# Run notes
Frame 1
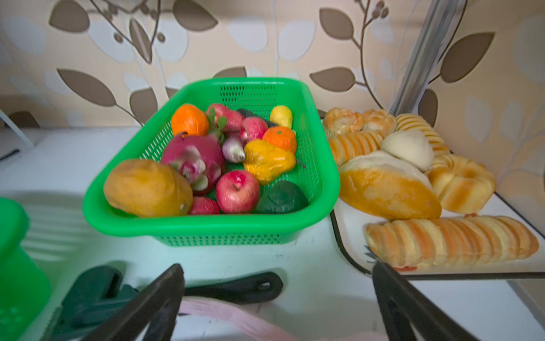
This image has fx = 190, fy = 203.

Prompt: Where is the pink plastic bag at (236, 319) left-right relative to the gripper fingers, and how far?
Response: 4.0 centimetres to the left

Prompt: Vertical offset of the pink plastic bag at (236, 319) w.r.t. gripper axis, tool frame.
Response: 11.6 centimetres down

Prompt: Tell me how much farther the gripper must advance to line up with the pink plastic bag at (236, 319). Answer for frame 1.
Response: approximately 3.9 centimetres

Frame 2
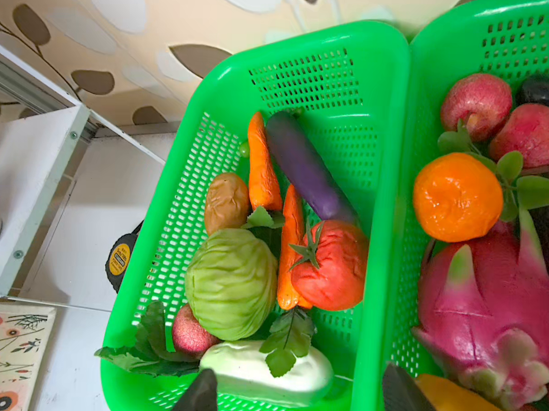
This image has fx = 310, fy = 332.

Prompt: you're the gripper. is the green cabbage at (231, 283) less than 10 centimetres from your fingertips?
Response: no

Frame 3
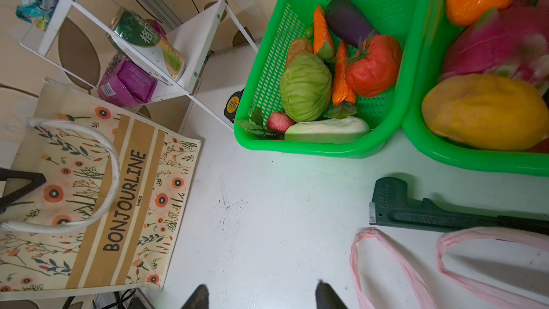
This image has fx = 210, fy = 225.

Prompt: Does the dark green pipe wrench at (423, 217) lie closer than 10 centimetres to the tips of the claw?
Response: no

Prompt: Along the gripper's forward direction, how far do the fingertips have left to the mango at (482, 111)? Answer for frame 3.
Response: approximately 10.6 centimetres

